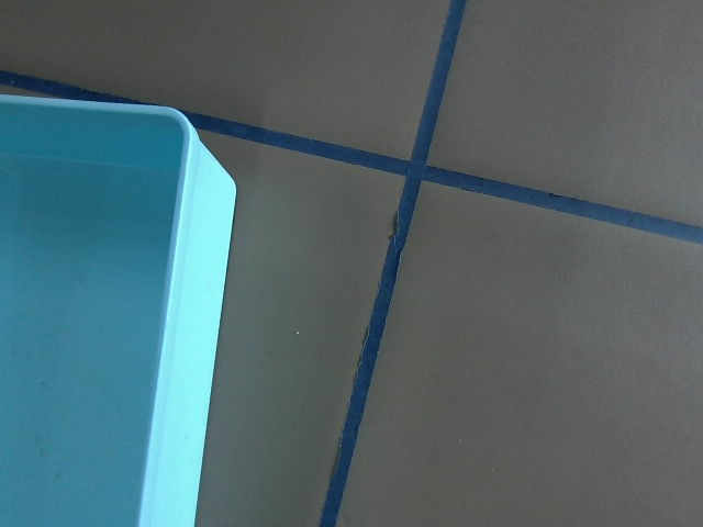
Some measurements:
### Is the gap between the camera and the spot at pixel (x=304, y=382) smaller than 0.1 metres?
no

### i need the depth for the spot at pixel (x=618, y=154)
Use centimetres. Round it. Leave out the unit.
32

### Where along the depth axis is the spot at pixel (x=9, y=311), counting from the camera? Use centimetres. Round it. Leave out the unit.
34

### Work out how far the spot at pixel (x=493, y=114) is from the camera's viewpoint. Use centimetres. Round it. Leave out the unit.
33

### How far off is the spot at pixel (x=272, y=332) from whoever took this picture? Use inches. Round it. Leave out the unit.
13

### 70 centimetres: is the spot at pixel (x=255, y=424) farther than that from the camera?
no

